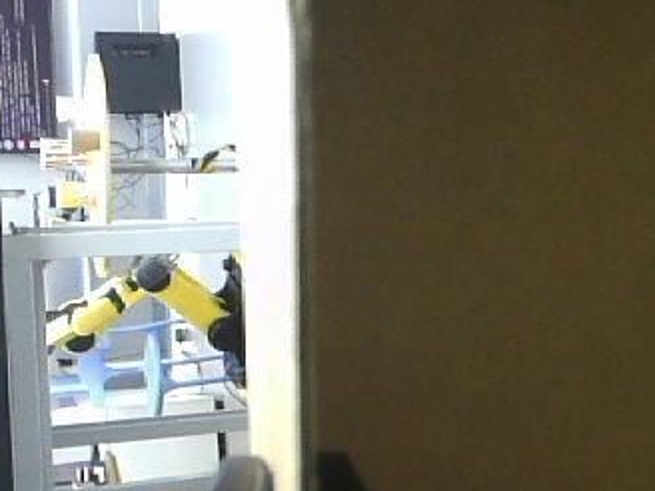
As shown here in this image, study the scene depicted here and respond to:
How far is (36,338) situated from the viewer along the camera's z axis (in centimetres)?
159.7

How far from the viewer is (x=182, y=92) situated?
16.513 ft

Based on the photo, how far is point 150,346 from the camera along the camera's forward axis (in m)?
3.69

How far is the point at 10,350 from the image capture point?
5.208ft

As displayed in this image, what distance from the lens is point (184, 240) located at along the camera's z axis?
1.81 meters

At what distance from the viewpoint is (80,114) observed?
3.93 meters
